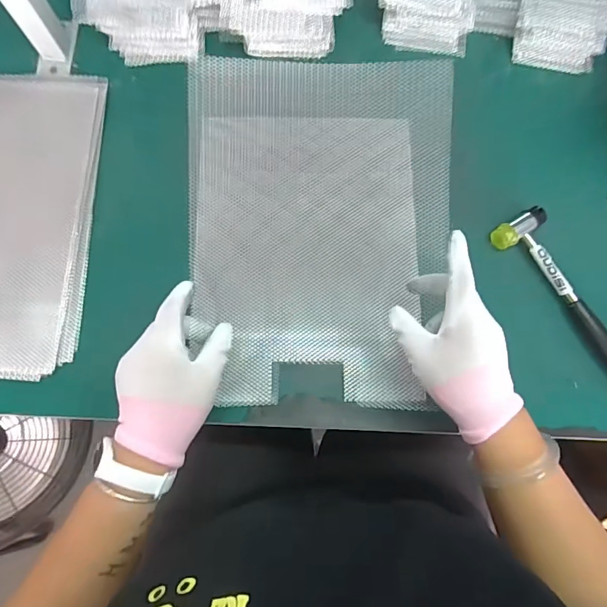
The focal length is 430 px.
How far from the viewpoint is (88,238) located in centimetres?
48.4

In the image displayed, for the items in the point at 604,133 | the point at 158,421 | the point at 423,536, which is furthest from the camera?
the point at 604,133

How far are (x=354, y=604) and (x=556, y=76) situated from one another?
2.010ft

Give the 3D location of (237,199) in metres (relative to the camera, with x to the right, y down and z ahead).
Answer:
(-0.065, -0.102, 0.428)

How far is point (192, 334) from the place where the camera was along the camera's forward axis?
0.407m

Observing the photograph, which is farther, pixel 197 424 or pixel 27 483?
pixel 27 483

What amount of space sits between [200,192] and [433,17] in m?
0.357

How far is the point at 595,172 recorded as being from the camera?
0.517 meters

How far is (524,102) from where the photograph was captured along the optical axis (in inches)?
21.40

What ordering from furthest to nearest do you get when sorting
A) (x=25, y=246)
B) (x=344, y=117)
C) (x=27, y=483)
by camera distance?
(x=27, y=483) → (x=25, y=246) → (x=344, y=117)

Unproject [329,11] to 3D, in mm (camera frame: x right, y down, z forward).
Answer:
(30, -332, 494)

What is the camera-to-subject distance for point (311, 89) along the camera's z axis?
0.421m

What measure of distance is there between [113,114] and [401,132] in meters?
0.337

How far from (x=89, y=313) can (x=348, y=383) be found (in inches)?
11.38

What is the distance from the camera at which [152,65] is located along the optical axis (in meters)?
0.529

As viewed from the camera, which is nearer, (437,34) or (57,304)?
(57,304)

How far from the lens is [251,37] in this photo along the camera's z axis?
1.704ft

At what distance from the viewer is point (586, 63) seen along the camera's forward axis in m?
0.533

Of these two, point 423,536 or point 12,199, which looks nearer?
point 423,536

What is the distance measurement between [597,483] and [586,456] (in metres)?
0.053

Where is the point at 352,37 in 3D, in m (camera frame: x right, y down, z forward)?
(0.060, -0.330, 0.539)

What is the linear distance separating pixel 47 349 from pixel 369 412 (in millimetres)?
341

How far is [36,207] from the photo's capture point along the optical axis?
473 millimetres
